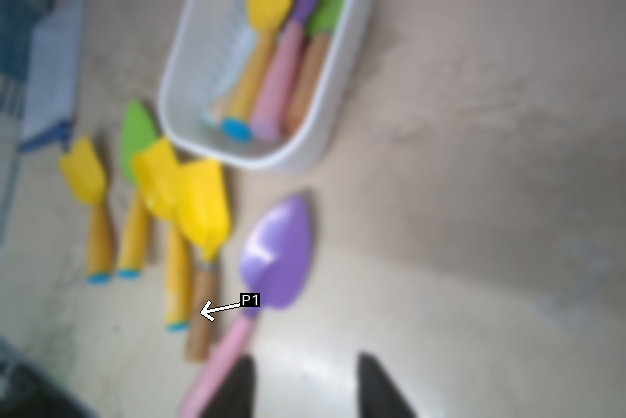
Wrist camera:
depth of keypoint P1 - 25.3 centimetres.
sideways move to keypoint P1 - Left 10.1 centimetres.
